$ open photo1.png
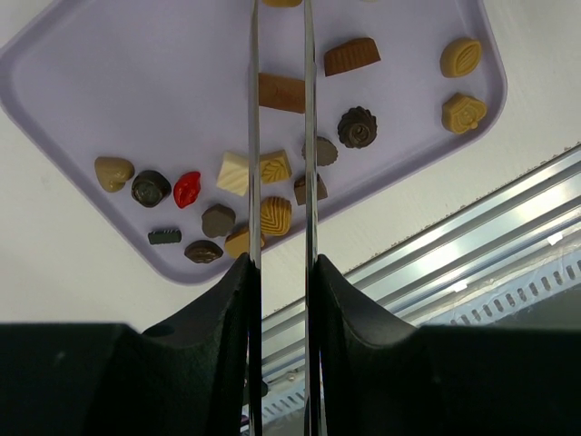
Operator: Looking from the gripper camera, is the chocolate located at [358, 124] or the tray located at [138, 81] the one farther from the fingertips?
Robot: the tray
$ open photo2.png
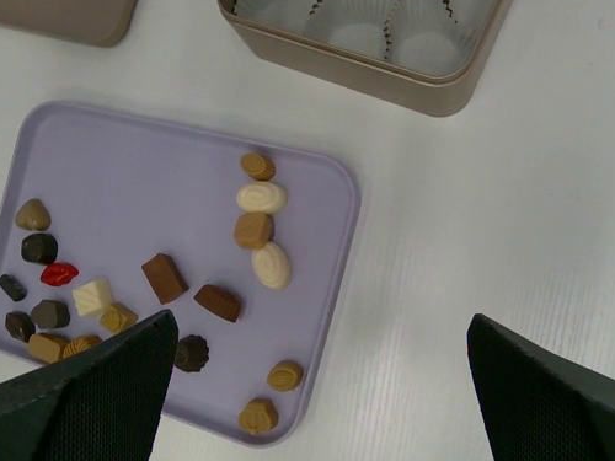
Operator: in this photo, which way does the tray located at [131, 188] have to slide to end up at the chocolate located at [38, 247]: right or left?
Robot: left
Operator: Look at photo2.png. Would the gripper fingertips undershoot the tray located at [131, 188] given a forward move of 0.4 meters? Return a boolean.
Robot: false
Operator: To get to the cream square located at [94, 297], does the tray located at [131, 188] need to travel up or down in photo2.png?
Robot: down
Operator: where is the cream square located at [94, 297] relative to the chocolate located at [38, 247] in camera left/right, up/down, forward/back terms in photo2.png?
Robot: 0.05 meters right; 0.04 meters down; 0.02 meters back
